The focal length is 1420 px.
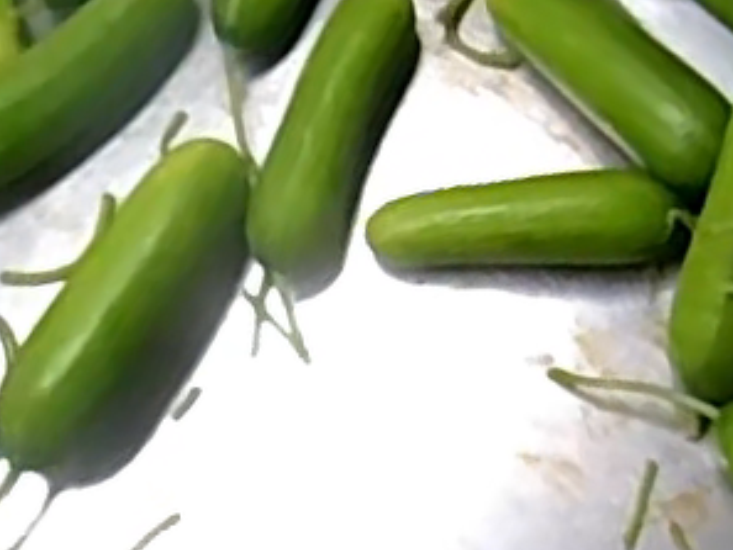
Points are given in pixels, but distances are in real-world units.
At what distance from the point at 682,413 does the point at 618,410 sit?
22 mm

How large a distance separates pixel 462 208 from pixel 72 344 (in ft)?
0.436

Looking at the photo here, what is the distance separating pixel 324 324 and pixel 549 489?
0.099 m

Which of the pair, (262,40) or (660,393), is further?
(262,40)

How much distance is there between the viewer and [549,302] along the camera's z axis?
496mm

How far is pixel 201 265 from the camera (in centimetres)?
48.2

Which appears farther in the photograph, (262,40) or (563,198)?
(262,40)

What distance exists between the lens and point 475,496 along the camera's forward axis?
473 millimetres

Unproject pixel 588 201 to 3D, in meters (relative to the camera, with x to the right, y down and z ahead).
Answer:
(0.074, -0.025, 0.472)

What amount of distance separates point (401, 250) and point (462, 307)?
0.036 m

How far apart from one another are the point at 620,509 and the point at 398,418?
82 millimetres

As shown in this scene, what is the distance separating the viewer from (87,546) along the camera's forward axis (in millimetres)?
481

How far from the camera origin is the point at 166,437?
49.0 cm

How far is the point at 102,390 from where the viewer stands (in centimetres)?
47.1

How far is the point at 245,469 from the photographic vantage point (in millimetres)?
486

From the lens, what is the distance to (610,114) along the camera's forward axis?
0.482 metres

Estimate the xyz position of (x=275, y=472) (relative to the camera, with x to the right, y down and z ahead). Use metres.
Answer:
(-0.030, 0.066, 0.485)

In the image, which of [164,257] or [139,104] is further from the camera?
[139,104]

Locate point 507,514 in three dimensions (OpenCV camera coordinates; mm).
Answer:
(46, 79, 468)

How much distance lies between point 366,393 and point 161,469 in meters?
0.072

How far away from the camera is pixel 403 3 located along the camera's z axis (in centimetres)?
52.0
